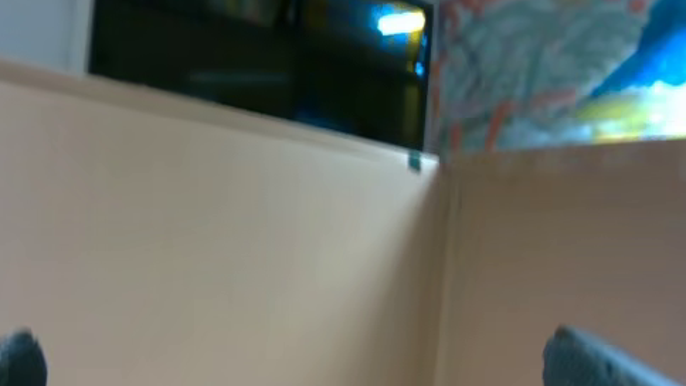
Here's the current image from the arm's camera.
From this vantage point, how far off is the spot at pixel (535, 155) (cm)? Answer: 95.1
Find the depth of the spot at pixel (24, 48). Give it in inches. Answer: 59.0
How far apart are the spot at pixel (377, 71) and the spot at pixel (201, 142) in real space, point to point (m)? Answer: 2.302
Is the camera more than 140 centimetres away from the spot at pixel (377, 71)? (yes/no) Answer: Yes.
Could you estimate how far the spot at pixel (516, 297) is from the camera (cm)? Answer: 95.9
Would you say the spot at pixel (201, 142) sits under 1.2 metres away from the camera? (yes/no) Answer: Yes.
